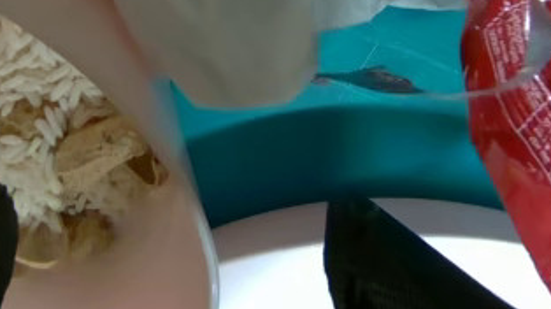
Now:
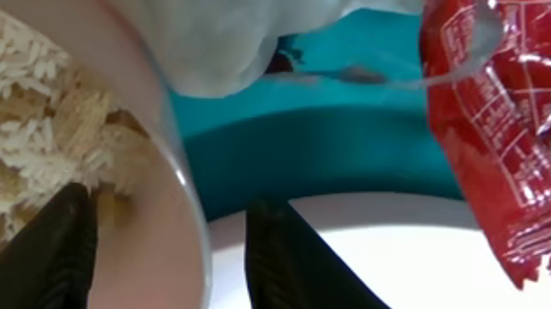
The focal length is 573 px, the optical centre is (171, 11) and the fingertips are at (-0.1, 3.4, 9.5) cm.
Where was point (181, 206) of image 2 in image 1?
[182, 215]
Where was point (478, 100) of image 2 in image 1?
[524, 109]
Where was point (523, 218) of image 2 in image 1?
out of view
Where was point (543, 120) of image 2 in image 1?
out of view
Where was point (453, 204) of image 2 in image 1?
[488, 213]
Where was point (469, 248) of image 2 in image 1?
[500, 260]
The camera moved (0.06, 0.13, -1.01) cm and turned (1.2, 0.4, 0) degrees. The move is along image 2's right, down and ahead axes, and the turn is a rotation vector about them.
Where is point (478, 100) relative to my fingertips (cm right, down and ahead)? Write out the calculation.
Same point in image 1: (524, 109)
Lens distortion: small
With the camera's turn undone = (524, 109) rotated by (-1.2, -0.4, 0) degrees = (520, 121)
Shift in x = 520 - 478 = 42 px
Pixels from centre = 520 - 171 = 349 px
Depth = (focal length · move right - pixels from centre · move ahead) / shift = (573 · 0.06 - 349 · (-1.01)) / 42 = (34.38 - (-352.49)) / 42 = 386.87 / 42 = 9.2 cm
Right of the camera = (x - centre x) · depth / focal length = (478 - 171) · 9.2 / 573 = 4.9 cm
Down from the camera = (y - centre y) · depth / focal length = (100 - 11) · 9.2 / 573 = 1.4 cm
Offset = (right, down, depth) - fingertips = (4.9, 1.4, 9.2) - (-0.1, 3.4, 9.5) = (5.0, -2.0, -0.3) cm
Between the fingers? no
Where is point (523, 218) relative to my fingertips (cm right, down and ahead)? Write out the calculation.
Same point in image 1: out of view, so can't triangulate
Depth by eye ≈ 9.7 cm
Right of the camera = (x - centre x) · depth / focal length = (523 - 171) · 9.7 / 573 = 6.0 cm
Down from the camera = (y - centre y) · depth / focal length = (218 - 11) · 9.7 / 573 = 3.5 cm
Offset = (right, down, depth) - fingertips = (6.0, 3.5, 9.7) - (-0.1, 3.4, 9.5) = (6.1, 0.1, 0.2) cm
Between the fingers? no
